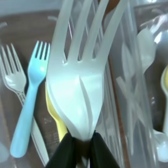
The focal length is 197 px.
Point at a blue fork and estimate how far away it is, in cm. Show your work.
Position in the image: (29, 102)
Edges: (17, 157), (43, 42)
Size in the image = √((43 − 17)² + (157 − 42)²) = 118 px
Physical size ≈ 16.2 cm
Distance from the camera = focal length × physical size / size in the image = 197 × 16.2 / 118 = 27.0 cm
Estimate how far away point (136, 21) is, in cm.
30.0
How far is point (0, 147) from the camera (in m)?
0.266
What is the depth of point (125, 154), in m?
0.311
